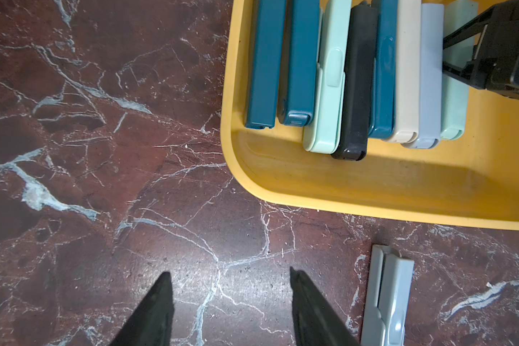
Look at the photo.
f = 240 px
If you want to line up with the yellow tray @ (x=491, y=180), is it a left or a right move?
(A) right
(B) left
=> (A) right
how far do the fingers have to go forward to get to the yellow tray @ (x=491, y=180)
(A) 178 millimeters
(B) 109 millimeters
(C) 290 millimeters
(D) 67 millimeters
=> (A) 178 millimeters
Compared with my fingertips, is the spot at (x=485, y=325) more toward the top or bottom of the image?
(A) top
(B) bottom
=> (B) bottom
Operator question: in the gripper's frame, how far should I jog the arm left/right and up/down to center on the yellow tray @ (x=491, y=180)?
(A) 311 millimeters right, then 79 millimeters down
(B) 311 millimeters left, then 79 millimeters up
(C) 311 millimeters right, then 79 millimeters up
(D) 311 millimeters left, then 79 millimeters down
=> (A) 311 millimeters right, then 79 millimeters down
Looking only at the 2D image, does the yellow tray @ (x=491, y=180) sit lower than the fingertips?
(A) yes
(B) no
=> (B) no
